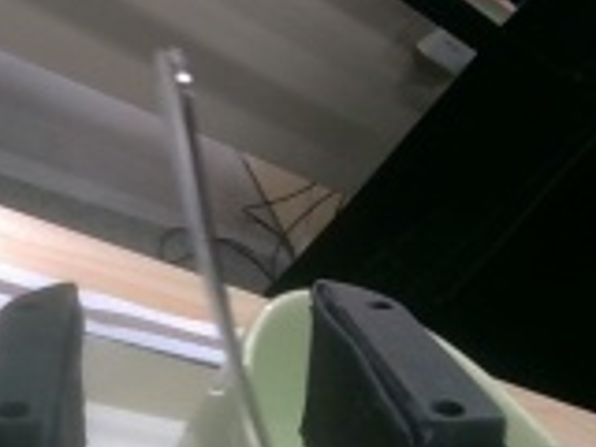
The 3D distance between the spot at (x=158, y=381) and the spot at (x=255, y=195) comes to 1.96 m.
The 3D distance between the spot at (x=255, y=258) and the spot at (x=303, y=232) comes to 0.21 m.
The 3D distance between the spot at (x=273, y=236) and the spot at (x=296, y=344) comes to 1.97 m.
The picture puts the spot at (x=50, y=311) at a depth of 0.09 m.
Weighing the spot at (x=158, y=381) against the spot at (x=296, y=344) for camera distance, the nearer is the spot at (x=296, y=344).
